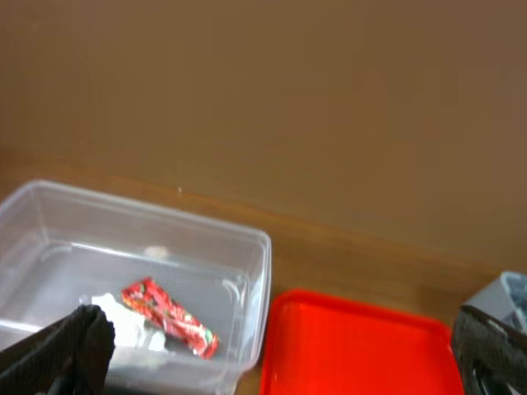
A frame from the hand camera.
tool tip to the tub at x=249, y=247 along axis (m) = 0.335
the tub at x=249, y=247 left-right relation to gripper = left
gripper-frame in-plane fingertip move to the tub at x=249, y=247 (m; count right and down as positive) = [-0.045, 0.200]
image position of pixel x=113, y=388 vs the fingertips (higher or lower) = lower
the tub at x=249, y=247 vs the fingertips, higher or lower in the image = higher
